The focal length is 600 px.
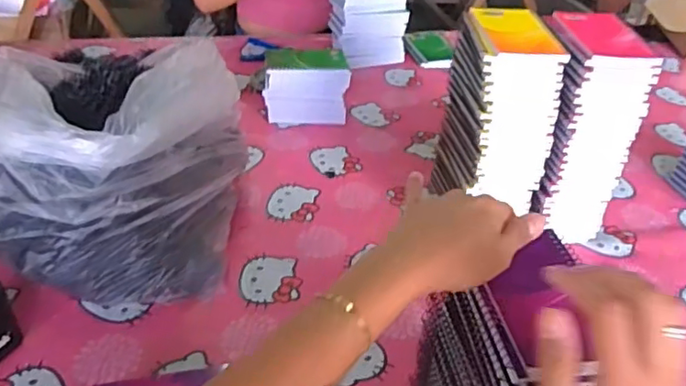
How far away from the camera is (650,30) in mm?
1472

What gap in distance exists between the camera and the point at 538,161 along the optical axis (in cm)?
73.7

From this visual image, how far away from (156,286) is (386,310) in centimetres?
39.5

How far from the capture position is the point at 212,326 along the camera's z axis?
691 mm

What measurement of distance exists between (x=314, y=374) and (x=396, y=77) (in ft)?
3.111

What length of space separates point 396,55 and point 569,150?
0.610m

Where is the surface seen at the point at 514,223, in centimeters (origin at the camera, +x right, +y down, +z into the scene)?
(12.9, 2.3, 44.5)

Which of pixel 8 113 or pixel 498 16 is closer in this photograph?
pixel 8 113

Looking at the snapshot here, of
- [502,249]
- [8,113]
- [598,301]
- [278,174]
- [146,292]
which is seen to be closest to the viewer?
[598,301]

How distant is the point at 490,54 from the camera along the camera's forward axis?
637 mm

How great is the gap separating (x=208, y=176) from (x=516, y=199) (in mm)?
395

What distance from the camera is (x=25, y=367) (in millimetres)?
635

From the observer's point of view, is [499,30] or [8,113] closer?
[8,113]

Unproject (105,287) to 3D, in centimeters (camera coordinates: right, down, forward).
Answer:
(-25.9, 10.3, 66.9)

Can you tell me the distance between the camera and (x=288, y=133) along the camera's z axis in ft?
3.348

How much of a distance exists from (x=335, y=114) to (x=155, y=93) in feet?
1.341

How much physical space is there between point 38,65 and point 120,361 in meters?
0.452

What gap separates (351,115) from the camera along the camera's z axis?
1.083m

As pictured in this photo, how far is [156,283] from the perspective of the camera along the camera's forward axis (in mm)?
689

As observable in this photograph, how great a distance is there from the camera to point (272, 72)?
0.970 m

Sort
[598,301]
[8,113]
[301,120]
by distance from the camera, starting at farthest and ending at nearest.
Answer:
[301,120] → [8,113] → [598,301]

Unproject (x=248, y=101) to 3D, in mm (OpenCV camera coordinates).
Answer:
(-174, -171, 1121)

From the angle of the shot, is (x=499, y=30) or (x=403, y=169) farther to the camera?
(x=403, y=169)
